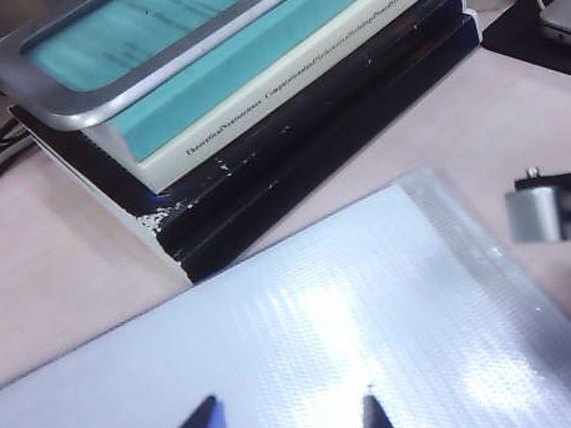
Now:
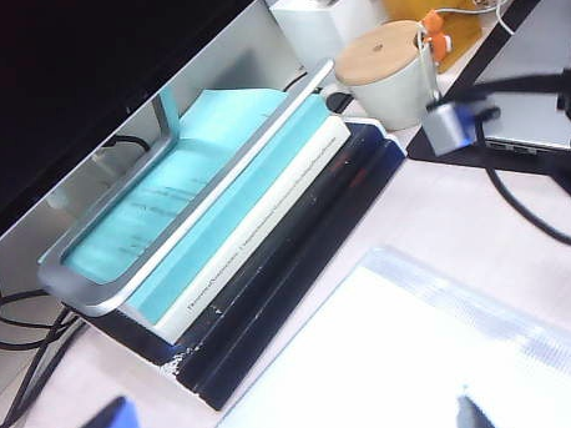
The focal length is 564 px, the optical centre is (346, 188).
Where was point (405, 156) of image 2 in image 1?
[479, 43]
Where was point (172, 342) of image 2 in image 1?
[157, 191]
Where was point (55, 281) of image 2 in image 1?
[11, 75]
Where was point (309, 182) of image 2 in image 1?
[364, 39]
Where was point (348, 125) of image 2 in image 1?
out of view
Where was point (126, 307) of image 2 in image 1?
[105, 129]
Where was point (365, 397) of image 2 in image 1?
[401, 316]
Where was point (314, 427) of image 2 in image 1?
[328, 337]
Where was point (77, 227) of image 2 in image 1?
[49, 17]
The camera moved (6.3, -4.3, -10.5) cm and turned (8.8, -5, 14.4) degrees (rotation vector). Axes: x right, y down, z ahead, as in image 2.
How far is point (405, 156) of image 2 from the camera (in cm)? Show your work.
In image 1: (479, 43)
Lens distortion: small
Corrected for the turn = (479, 43) rotated by (-8.8, 5, -14.4) degrees = (497, 96)
Parallax in x = 497 − 405 = 92 px
Pixels from centre = 497 − 346 = 151 px
Depth = (focal length × move right − pixels from centre × move ahead) / parallax = (564 × 6.3 − 151 × (-10.5)) / 92 = (3553.2 − (-1585.5)) / 92 = 5138.7 / 92 = 55.9 cm
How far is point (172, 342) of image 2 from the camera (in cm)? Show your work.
In image 1: (157, 191)
Lens distortion: small
Corrected for the turn = (157, 191) rotated by (-8.8, 5, -14.4) degrees = (224, 317)
Parallax in x = 224 − 172 = 52 px
Pixels from centre = 224 − 346 = -122 px
Depth = (focal length × move right − pixels from centre × move ahead) / parallax = (564 × 6.3 − (-122) × (-10.5)) / 52 = (3553.2 − 1281) / 52 = 2272.2 / 52 = 43.7 cm
